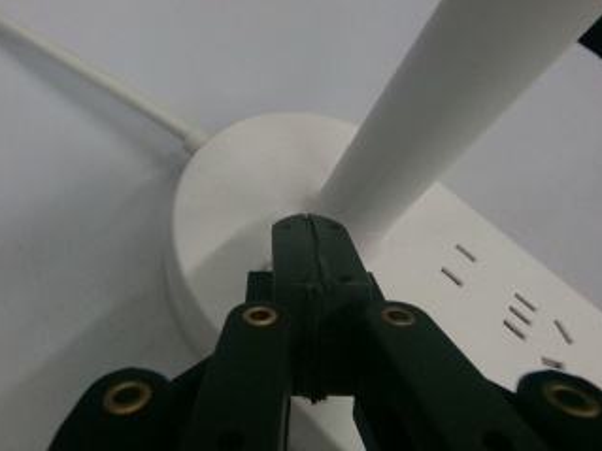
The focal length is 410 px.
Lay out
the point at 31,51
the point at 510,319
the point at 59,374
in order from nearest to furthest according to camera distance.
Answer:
the point at 59,374 < the point at 510,319 < the point at 31,51

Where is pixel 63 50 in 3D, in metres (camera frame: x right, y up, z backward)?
(-0.096, 0.071, -0.157)

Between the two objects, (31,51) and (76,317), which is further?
(31,51)

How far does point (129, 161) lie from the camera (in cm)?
15.2

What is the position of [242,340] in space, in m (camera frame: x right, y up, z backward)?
(-0.009, -0.018, -0.064)

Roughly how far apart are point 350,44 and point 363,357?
21.0cm

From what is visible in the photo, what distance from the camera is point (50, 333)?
0.375 feet

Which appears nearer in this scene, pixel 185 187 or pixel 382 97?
pixel 382 97

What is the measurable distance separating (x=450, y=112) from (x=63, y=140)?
13.7 cm

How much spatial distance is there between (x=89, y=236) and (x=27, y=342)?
0.037 m

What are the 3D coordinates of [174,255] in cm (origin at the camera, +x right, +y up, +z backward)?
(-3.5, -0.8, -11.0)

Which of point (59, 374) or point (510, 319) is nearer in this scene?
point (59, 374)

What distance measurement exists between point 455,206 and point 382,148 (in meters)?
0.072

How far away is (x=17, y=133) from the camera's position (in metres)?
0.143

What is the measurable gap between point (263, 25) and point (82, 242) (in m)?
0.156

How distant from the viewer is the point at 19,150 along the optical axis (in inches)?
5.51

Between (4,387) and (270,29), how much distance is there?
20.2cm

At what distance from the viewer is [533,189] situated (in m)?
0.222

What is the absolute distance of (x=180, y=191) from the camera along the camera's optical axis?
11.9 cm

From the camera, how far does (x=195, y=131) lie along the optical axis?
14.8 centimetres

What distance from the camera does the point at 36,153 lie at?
141 millimetres

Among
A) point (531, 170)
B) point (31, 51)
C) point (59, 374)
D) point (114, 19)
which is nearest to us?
point (59, 374)

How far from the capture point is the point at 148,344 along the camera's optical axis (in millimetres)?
122
